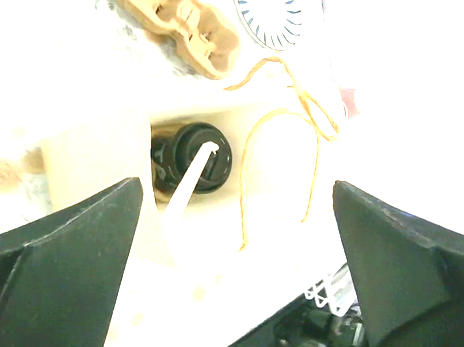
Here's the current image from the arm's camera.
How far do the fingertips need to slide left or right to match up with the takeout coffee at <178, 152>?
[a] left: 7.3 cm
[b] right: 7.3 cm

[a] left: 7.3 cm

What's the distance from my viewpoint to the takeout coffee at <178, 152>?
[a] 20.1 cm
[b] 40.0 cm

[b] 40.0 cm

